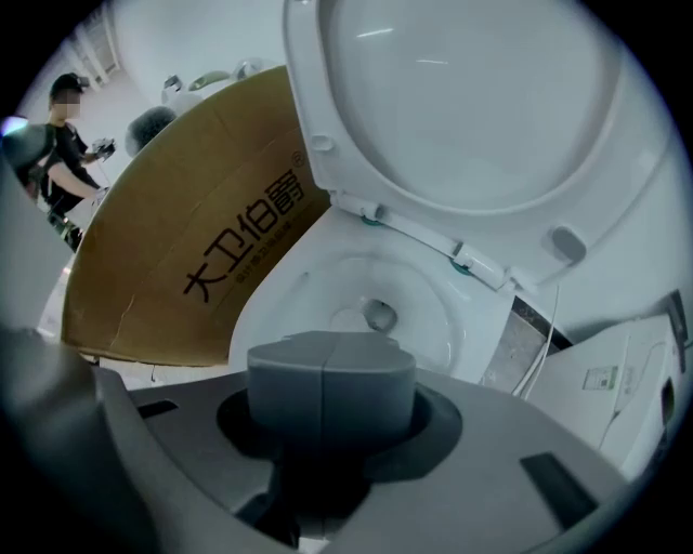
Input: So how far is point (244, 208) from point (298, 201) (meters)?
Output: around 0.126 metres
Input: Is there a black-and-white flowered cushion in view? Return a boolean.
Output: false
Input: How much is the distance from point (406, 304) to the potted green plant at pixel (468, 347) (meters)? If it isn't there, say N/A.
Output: N/A
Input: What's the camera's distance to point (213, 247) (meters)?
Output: around 0.257 metres
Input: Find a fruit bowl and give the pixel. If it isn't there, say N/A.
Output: N/A
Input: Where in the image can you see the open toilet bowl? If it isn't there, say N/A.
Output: (357, 287)
